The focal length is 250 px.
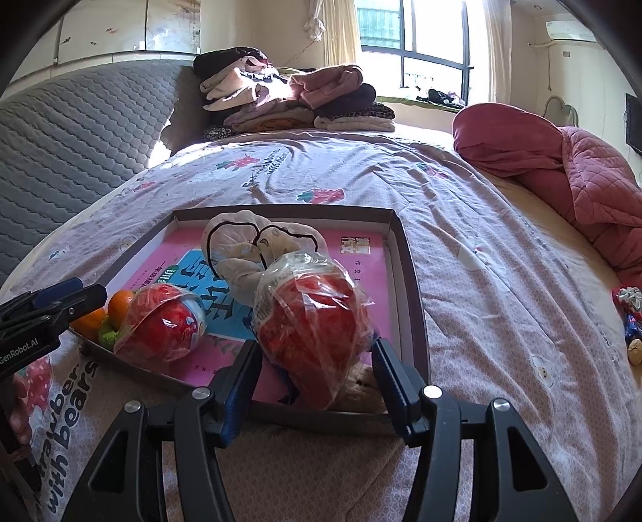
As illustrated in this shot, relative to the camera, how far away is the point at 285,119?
102.0cm

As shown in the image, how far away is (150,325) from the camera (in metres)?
0.11

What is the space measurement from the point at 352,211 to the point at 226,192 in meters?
0.25

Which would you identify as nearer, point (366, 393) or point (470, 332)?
point (366, 393)

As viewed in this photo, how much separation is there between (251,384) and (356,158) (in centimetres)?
54.2

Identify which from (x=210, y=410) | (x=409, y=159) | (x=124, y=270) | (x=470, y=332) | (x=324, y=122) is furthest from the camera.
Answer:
(x=324, y=122)

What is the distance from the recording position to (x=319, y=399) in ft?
0.30

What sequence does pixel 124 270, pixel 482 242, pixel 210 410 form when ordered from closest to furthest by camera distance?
pixel 210 410, pixel 124 270, pixel 482 242

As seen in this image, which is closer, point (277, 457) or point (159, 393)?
point (277, 457)

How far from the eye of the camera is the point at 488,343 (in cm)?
15.2

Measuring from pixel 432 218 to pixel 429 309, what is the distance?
179 millimetres

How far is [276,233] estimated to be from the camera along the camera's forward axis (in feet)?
0.64

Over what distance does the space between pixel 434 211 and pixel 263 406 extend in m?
0.34

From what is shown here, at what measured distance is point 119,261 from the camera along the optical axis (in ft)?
0.71

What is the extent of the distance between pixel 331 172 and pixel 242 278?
1.169 feet

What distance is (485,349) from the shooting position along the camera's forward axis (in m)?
0.15

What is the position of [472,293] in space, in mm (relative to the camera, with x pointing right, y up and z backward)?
(143, -11, -199)

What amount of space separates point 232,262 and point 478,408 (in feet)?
0.55

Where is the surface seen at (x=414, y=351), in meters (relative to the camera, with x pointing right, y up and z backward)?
(0.058, -0.043, -0.138)

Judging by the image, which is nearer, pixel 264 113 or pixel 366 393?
pixel 366 393

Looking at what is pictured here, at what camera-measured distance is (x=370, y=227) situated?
274 millimetres

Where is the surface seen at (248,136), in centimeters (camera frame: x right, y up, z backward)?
(-25.7, 52.8, -76.2)

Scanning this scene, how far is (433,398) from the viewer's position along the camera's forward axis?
69 millimetres
